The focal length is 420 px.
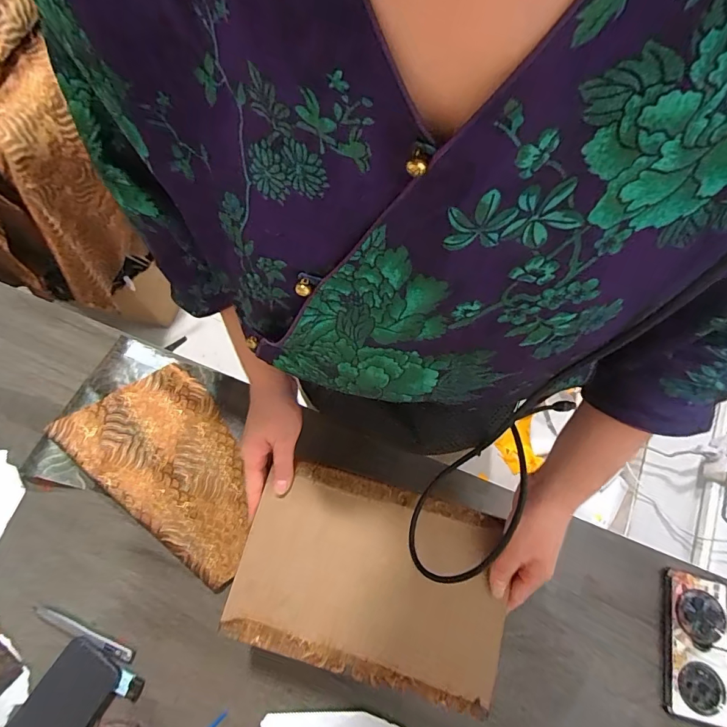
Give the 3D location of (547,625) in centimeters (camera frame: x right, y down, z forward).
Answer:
(24.4, 34.7, 56.3)

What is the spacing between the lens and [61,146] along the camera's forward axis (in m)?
0.763

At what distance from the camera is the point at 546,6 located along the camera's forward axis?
0.127 metres

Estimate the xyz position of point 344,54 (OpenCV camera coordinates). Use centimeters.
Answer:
(-0.7, -11.4, 15.7)

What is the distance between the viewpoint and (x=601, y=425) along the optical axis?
0.383 metres

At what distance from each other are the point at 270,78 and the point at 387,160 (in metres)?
0.056

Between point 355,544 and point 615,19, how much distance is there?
1.423ft

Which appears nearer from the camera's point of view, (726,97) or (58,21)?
(726,97)

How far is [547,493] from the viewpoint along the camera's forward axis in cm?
39.4

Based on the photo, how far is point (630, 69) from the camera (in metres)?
0.138

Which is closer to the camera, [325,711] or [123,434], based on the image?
[325,711]

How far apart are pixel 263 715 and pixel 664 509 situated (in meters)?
1.015

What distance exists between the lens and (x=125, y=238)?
1.004m

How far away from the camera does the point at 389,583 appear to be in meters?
0.429

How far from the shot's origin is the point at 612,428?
1.232ft

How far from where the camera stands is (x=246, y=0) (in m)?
0.156

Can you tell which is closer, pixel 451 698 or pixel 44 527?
pixel 451 698

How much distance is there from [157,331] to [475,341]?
1429 mm

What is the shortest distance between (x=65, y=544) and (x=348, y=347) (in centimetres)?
57.1

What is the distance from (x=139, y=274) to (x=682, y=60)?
140.7 centimetres

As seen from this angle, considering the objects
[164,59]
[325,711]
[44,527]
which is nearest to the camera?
[164,59]

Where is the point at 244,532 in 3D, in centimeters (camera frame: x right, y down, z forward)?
(-16.8, 23.8, 59.7)

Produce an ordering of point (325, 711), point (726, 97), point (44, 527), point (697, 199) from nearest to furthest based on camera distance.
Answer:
point (726, 97) → point (697, 199) → point (325, 711) → point (44, 527)
